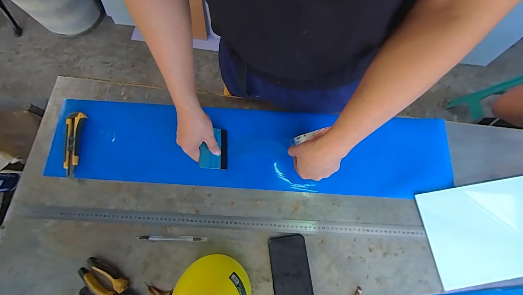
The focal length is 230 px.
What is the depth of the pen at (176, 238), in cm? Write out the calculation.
Edge pixels: (137, 238), (206, 238)
Physical span across the view ≈ 15.4 cm
Span in the image = 206 - 137 = 69 px
Depth = focal length · physical span / span in the image = 230 · 15.4 / 69 = 51.3 cm
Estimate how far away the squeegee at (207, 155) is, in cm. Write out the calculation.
Edge pixels: (214, 128), (214, 169)
Physical span across the view ≈ 9.6 cm
Span in the image = 169 - 128 = 41 px
Depth = focal length · physical span / span in the image = 230 · 9.6 / 41 = 53.9 cm
